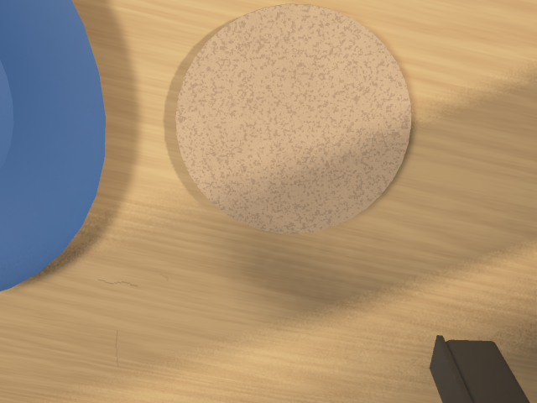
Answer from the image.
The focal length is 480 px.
- the coaster at (293, 118) lateral offset from the gripper axis (cm; count left as positive): -2.1
- required gripper move to reach the spot at pixel (446, 89) (cm; count left and up and forward as positive): [-7.7, 3.7, 9.4]
- fingertips → the spot at pixel (392, 192) (cm): 11.2
- sideways move to the spot at pixel (307, 222) (cm; count left as positive): -2.8
- wrist frame vert delta from the gripper's centerline to the coaster at (293, 118) (cm; use signs: + is up): 2.7
